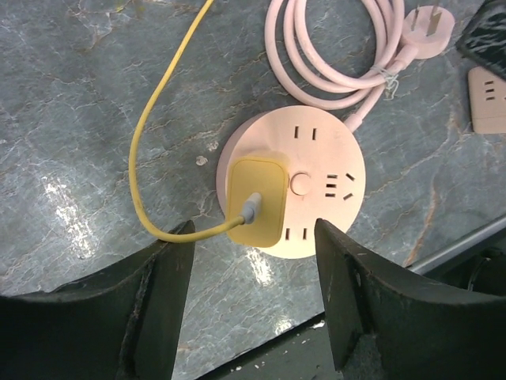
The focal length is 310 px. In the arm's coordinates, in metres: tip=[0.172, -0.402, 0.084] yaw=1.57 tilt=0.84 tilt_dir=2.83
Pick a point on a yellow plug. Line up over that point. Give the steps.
Yellow plug: at (261, 173)
Going straight down, the gripper lands at: (254, 229)
Error right in the picture: about 0.001 m
Error up in the picture: about 0.027 m
Picture right, in the arm's axes = (cos(yaw), sin(yaw)) = (cos(1.57), sin(1.57)) = (0.001, 1.000)
Picture up, in the arm's axes = (-sin(yaw), cos(yaw)) = (-1.000, 0.001)
Move = error right * picture right + error up * picture up = 0.001 * (0.001, 1.000) + 0.027 * (-1.000, 0.001) = (-0.027, 0.001) m
Goal = tip + move = (0.172, -0.402) + (-0.027, 0.001) = (0.145, -0.401) m
Length of the move = sqrt((-0.027)^2 + 0.001^2) = 0.027 m
Lined up before moving (within 0.02 m)? 0.027 >= 0.02, so no
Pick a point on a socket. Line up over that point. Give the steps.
Socket: at (487, 87)
Going straight down, the gripper lands at: (254, 229)
Error right in the picture: about 0.217 m
Error up in the picture: about 0.094 m
Picture right, in the arm's axes = (cos(yaw), sin(yaw)) = (cos(1.57), sin(1.57)) = (0.001, 1.000)
Picture up, in the arm's axes = (-sin(yaw), cos(yaw)) = (-1.000, 0.001)
Move = error right * picture right + error up * picture up = 0.217 * (0.001, 1.000) + 0.094 * (-1.000, 0.001) = (-0.094, 0.217) m
Goal = tip + move = (0.172, -0.402) + (-0.094, 0.217) = (0.078, -0.185) m
Length of the move = sqrt((-0.094)^2 + 0.217^2) = 0.236 m
Lined up before moving (within 0.02 m)? 0.236 >= 0.02, so no
